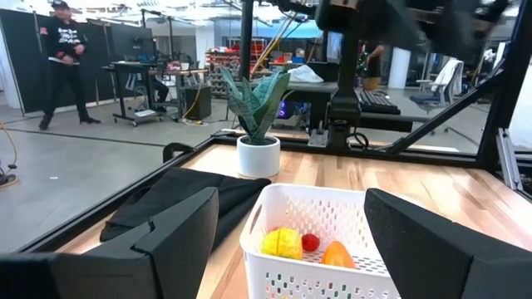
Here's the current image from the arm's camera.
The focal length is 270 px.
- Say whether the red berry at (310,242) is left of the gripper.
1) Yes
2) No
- 2)
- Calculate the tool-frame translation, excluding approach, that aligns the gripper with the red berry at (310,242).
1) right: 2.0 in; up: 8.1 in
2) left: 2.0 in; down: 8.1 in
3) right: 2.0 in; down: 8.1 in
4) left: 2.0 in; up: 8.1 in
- 3)
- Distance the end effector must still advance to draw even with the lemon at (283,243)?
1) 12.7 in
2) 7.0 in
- 2)
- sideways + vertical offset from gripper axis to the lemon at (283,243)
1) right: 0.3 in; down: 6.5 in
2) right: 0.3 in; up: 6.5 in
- 1)
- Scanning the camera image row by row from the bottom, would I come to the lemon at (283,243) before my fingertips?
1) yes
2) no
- 1)
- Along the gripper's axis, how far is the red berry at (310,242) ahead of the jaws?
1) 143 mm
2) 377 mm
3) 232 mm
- 3)
